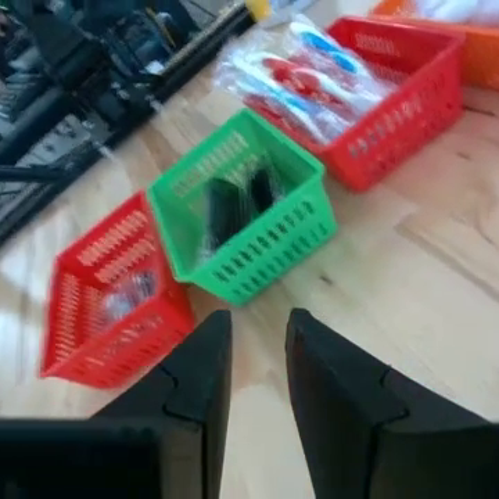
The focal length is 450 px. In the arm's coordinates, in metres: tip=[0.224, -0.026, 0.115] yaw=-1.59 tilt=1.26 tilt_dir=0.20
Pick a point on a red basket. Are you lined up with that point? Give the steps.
Red basket: pixel (94, 354)
Spot straight below the gripper: (424, 496)
Error right in the image ≈ -0.177 m
Error up in the image ≈ 0.113 m
Image right, in the arm's axes = (cos(yaw), sin(yaw)) = (cos(-1.59), sin(-1.59)) = (-0.019, -1.000)
Image up, in the arm's axes = (-sin(yaw), cos(yaw)) = (1.000, -0.019)
Move = error right * image right + error up * image up = -0.177 * (-0.019, -1.000) + 0.113 * (1.000, -0.019) = (0.116, 0.175) m
Goal = tip + move = (0.224, -0.026) + (0.116, 0.175) = (0.340, 0.149) m
Length of the move = sqrt(0.116^2 + 0.175^2) = 0.210 m
Lined up (within 0.02 m)? 0.210 >= 0.02, so no
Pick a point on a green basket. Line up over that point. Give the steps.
Green basket: pixel (294, 228)
Spot straight below the gripper: (424, 496)
Error right in the image ≈ -0.021 m
Error up in the image ≈ 0.153 m
Image right, in the arm's axes = (cos(yaw), sin(yaw)) = (cos(-1.59), sin(-1.59)) = (-0.019, -1.000)
Image up, in the arm's axes = (-sin(yaw), cos(yaw)) = (1.000, -0.019)
Move = error right * image right + error up * image up = -0.021 * (-0.019, -1.000) + 0.153 * (1.000, -0.019) = (0.153, 0.018) m
Goal = tip + move = (0.224, -0.026) + (0.153, 0.018) = (0.377, -0.008) m
Length of the move = sqrt(0.153^2 + 0.018^2) = 0.154 m
Lined up to begin with (within 0.02 m)? 0.154 >= 0.02, so no
